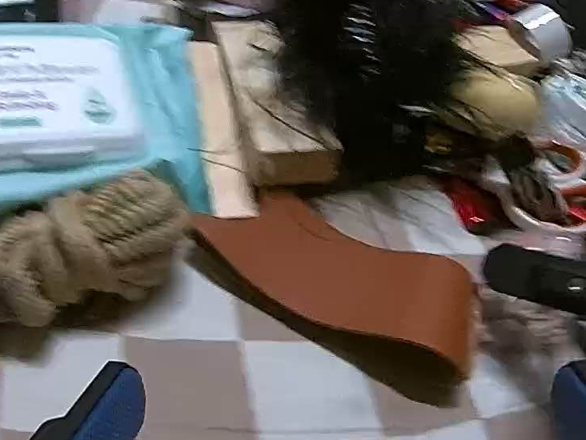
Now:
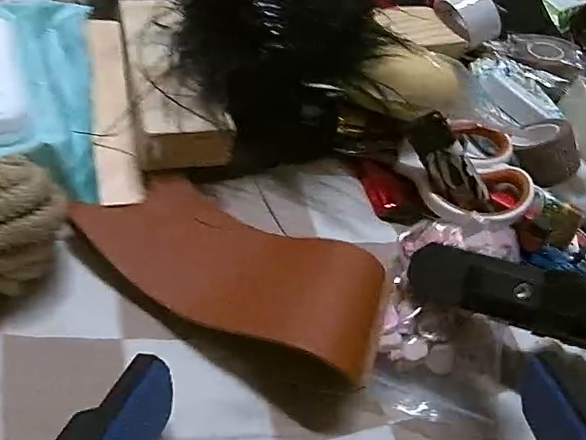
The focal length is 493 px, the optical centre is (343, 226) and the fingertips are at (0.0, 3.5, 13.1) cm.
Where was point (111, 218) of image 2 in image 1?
[230, 229]
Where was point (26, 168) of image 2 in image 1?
[151, 183]
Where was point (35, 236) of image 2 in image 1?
[163, 245]
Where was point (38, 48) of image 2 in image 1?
[145, 69]
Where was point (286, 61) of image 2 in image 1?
[379, 84]
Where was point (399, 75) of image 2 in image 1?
[484, 98]
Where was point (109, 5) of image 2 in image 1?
[201, 26]
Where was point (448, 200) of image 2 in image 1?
[531, 214]
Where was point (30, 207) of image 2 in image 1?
[158, 219]
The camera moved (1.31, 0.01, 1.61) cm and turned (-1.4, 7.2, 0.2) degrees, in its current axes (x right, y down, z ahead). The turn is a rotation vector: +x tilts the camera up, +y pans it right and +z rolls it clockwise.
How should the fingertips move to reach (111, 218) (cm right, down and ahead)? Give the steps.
Same point in image 1: (230, 229)
Lens distortion: too large to triangulate
Estimated depth ≈ 14.8 cm
Right of the camera ≈ -7.6 cm
Down from the camera ≈ -0.3 cm
Offset = (right, down, depth) − fingertips = (-7.6, -0.3, 14.8) − (0.0, 3.5, 13.1) = (-7.6, -3.8, 1.7) cm
Between the fingers? no
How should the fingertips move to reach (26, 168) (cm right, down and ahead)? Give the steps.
Same point in image 1: (151, 183)
Lens distortion: too large to triangulate
Estimated depth ≈ 11.7 cm
Right of the camera ≈ -8.9 cm
Down from the camera ≈ -1.6 cm
Offset = (right, down, depth) − fingertips = (-8.9, -1.6, 11.7) − (0.0, 3.5, 13.1) = (-8.9, -5.1, -1.4) cm
Between the fingers? no
